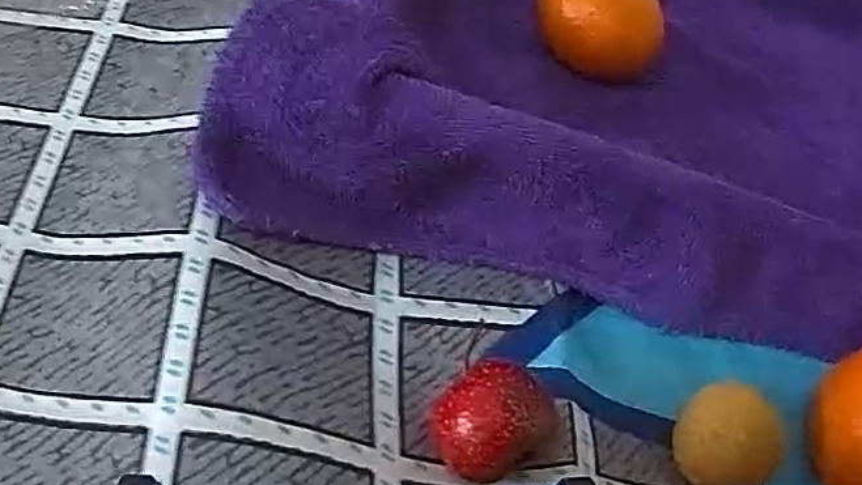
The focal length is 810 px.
- More than 6 cm wide: is that true of the red strawberry at (x=489, y=416)? Write 1 for yes and 0 for no.
= 0
- What's the depth to the red strawberry at (x=489, y=416) (cm)? Number only.
= 14.3
- If I'm looking through this camera, how far away is the purple towel (cm)? Number only.
= 16.7
